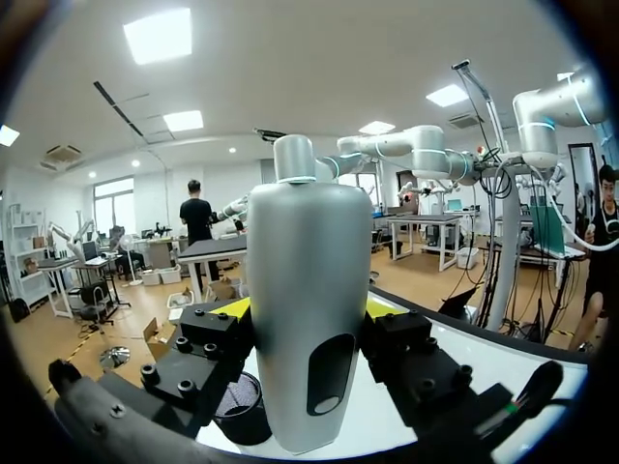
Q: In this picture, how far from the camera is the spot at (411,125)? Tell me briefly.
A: That's 359 centimetres.
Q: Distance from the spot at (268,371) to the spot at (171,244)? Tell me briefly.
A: Estimated: 428 centimetres.
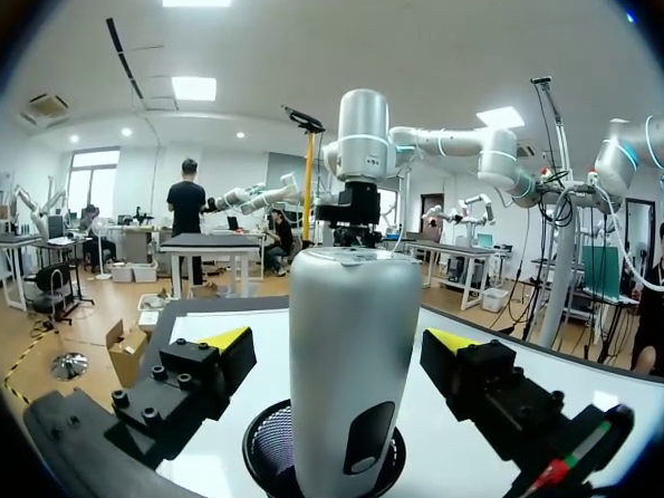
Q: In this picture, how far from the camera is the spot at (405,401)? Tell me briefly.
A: That's 23 centimetres.
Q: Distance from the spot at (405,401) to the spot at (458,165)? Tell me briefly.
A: Estimated: 606 centimetres.
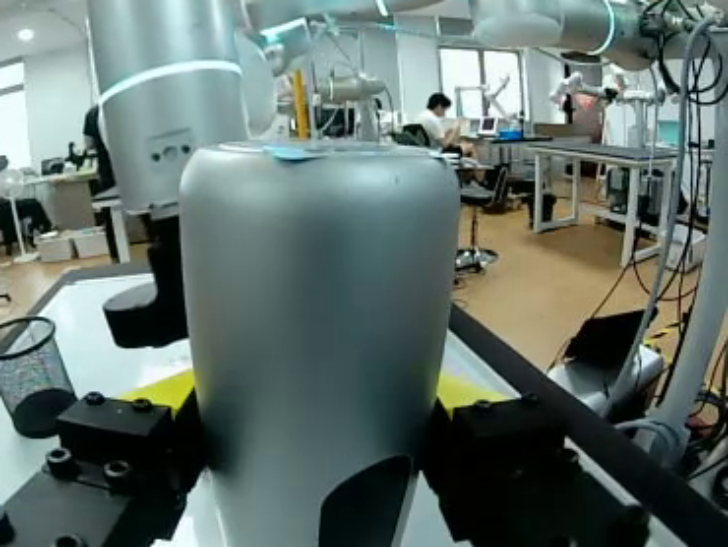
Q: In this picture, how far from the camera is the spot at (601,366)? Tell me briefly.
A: That's 105 centimetres.
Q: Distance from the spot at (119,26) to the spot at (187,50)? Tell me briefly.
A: Estimated: 5 centimetres.
